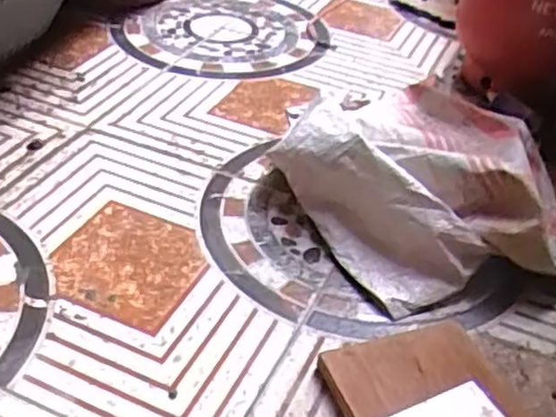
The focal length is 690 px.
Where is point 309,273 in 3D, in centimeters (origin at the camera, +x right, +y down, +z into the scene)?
(3.4, 7.0, 74.8)

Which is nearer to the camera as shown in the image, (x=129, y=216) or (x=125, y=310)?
(x=125, y=310)

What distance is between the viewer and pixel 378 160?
29.55 inches

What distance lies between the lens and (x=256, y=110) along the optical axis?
99.7 cm

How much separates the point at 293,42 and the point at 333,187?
18.65 inches

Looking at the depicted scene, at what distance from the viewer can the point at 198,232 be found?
2.581 feet

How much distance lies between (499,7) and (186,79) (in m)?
0.473

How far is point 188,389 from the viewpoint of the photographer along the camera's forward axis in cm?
61.7

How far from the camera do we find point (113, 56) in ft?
3.526

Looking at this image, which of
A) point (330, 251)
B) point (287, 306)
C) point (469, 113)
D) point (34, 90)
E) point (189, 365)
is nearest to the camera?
point (189, 365)

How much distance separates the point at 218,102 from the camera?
1.001 metres

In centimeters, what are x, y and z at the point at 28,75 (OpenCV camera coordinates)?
(-36.8, -19.6, 101.5)

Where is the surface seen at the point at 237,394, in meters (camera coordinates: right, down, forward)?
(-0.036, 0.165, 0.615)

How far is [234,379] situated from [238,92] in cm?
51.2

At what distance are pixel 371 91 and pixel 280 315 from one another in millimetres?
516

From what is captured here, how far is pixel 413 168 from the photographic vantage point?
778mm

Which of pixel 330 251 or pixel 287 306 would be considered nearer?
pixel 287 306

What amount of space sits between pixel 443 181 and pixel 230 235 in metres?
0.244

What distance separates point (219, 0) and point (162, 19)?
0.521 feet

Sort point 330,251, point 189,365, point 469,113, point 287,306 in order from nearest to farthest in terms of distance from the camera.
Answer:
1. point 189,365
2. point 287,306
3. point 330,251
4. point 469,113

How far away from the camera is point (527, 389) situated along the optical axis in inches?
25.60

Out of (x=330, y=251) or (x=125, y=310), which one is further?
(x=330, y=251)

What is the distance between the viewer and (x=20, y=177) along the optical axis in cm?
82.4
